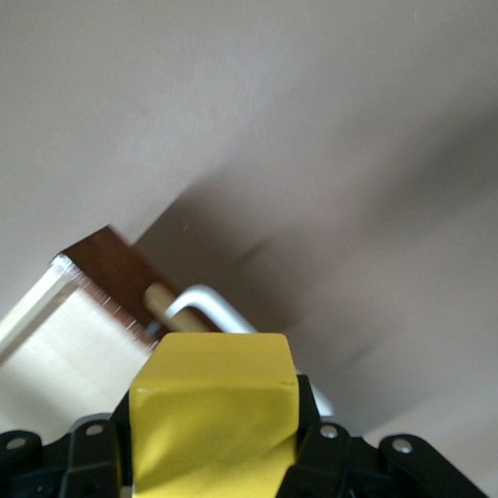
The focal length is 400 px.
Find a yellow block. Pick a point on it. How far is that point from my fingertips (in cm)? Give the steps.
Where the fingertips would meet: at (225, 396), depth ≈ 16.4 cm
Yellow block: at (215, 402), depth ≈ 11.9 cm
Forward = object depth - fingertip depth = 11.9 - 16.4 = -4.5 cm
Right of the fingertips ≈ 0.0 cm
Down from the fingertips ≈ -1.5 cm
Total distance = √(forward² + right² + down²) = √((-4.5)² + 0.0² + (-1.5)²) = 4.7 cm
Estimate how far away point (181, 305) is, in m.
0.30
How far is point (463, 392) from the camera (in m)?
0.44
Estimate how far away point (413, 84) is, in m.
0.34
